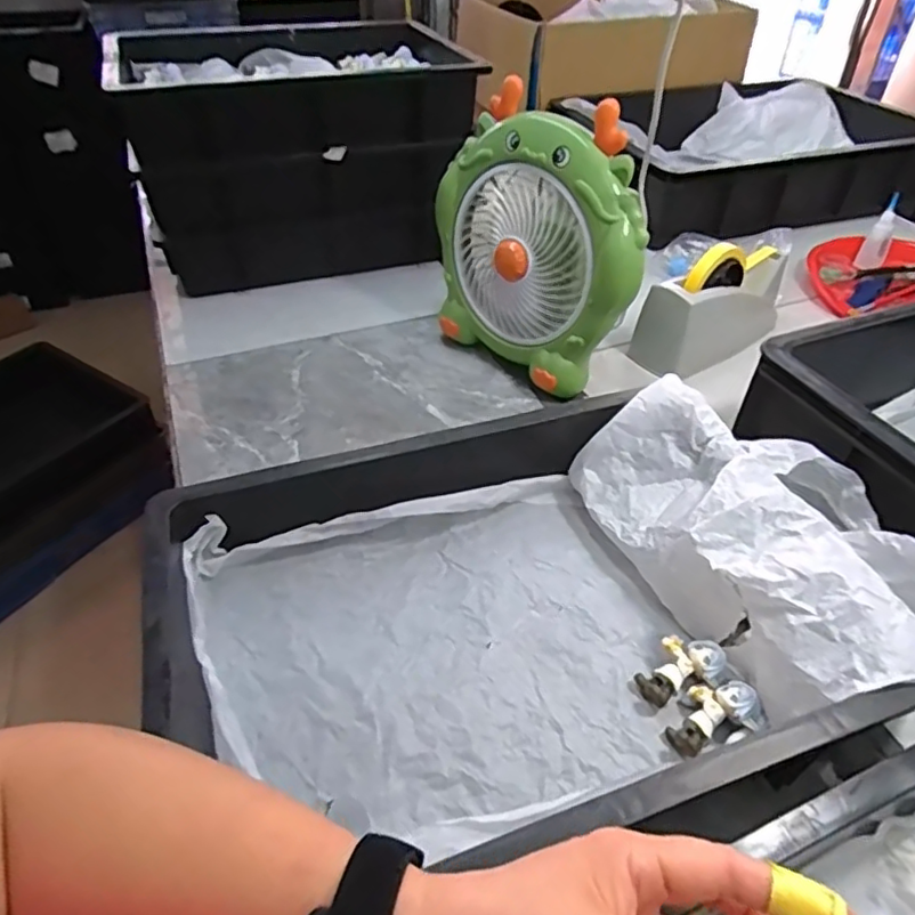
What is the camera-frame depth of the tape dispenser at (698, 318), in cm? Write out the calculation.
Opposite edges: (631, 359), (786, 255)
Real span across the line of sight: about 22.5 cm
Apparent span = sqrt((786 - 631)^2 + (359 - 255)^2) = 187 px
Focal length: about 630 px
Distance = focal length * real span / apparent span = 630 * 22.5 / 187 = 75.8 cm
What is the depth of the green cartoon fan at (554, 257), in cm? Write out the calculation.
Opposite edges: (543, 111), (543, 393)
Real span across the line of sight: about 29.9 cm
Apparent span = 393 - 111 = 282 px
Distance = focal length * real span / apparent span = 630 * 29.9 / 282 = 66.8 cm
